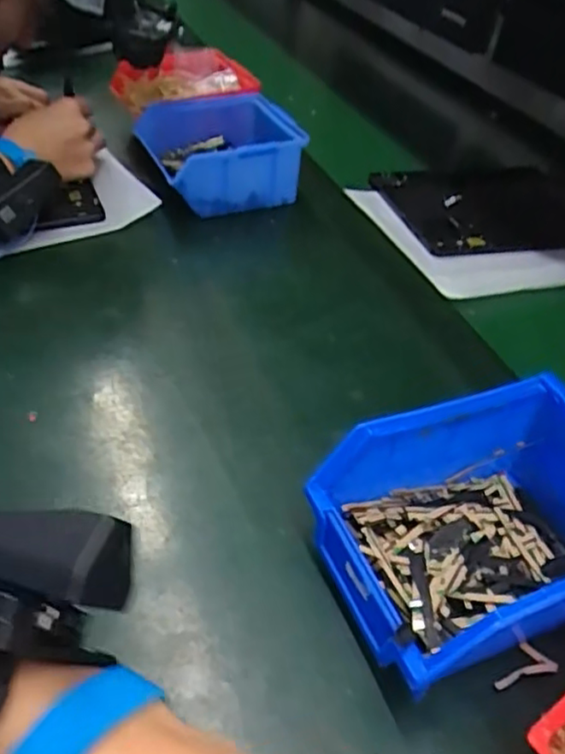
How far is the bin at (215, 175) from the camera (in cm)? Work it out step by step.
Opposite edges: (135, 136), (308, 136)
Real size: about 16.7 cm
Size in the image = 308 - 135 = 173 px
Focal length: about 640 px
Depth = focal length * real size / size in the image = 640 * 16.7 / 173 = 61.8 cm
